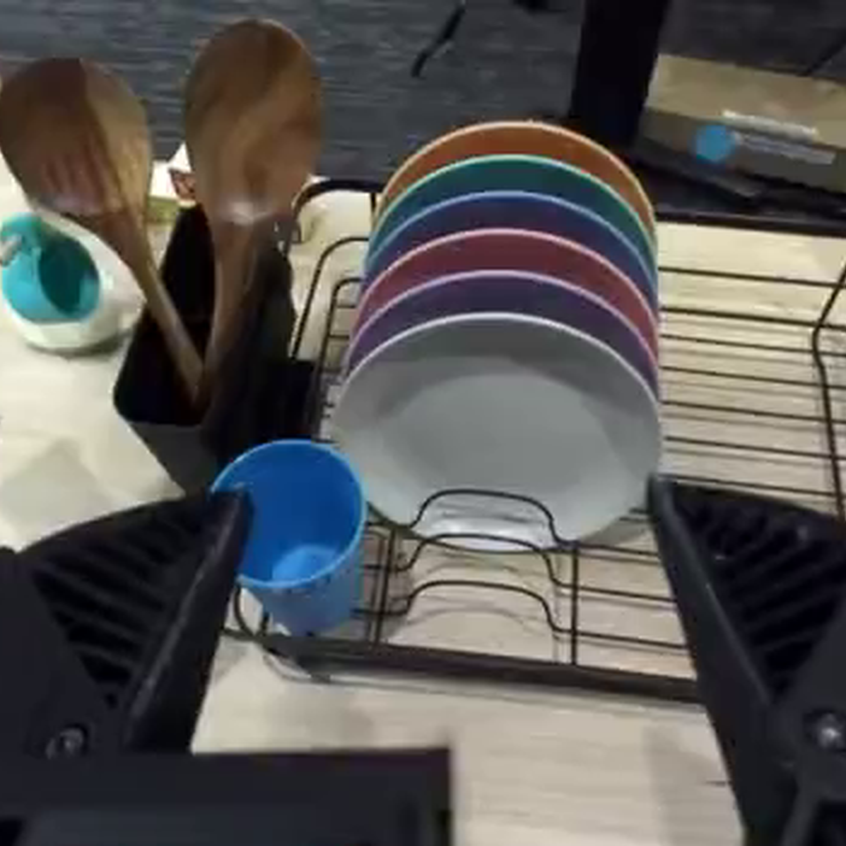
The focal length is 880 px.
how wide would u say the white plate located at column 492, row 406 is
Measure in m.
Around 0.173 m.
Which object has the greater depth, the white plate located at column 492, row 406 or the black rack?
The black rack.
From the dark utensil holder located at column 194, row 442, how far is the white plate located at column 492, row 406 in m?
Around 0.156 m.
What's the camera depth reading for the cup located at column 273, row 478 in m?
Around 0.447 m.
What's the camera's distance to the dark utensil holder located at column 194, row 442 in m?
Around 0.436 m.
